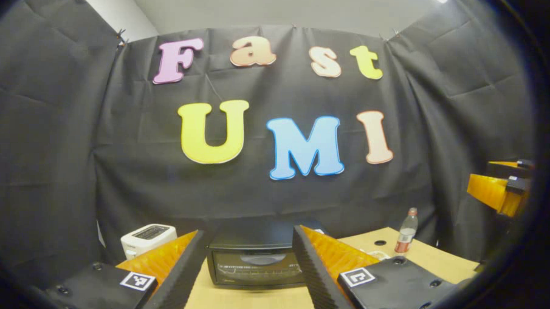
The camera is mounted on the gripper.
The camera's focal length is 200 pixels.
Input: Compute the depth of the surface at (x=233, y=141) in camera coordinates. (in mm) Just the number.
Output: 927
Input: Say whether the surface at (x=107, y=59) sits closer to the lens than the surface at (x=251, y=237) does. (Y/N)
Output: N.
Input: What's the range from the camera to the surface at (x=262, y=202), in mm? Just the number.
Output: 898
